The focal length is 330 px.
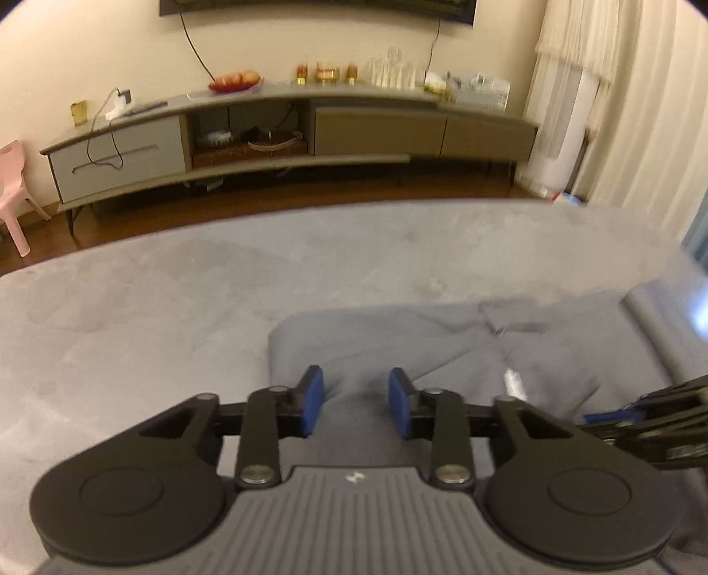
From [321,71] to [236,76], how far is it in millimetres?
378

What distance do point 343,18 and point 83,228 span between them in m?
1.52

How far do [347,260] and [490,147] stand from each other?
1.50 metres

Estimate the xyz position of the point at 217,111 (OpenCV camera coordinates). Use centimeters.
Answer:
(-59.9, -80.8, 114.2)

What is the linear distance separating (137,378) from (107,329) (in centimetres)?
5.4

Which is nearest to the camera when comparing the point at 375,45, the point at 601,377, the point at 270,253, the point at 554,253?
the point at 601,377

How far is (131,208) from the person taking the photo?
1.20 metres

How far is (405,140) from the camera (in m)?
1.26

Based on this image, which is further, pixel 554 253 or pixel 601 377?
pixel 554 253

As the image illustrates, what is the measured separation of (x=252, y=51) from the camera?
3.590ft

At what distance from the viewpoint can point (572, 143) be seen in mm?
1377

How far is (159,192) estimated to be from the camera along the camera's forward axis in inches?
50.33

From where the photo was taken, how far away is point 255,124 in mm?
1247

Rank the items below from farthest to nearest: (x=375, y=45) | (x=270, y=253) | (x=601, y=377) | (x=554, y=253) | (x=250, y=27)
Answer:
(x=375, y=45)
(x=250, y=27)
(x=554, y=253)
(x=270, y=253)
(x=601, y=377)

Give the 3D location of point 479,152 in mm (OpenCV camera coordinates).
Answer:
(586, -718, 1396)

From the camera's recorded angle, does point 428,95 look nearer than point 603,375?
No

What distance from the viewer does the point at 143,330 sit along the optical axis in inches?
7.09

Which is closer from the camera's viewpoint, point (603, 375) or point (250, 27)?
point (603, 375)

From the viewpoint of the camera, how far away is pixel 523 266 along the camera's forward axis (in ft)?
0.88

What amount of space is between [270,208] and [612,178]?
1.86 meters

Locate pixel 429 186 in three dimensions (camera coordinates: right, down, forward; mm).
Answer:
(334, -534, 1450)

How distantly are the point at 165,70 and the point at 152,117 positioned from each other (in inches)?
15.90

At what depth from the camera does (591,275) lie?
0.895 feet
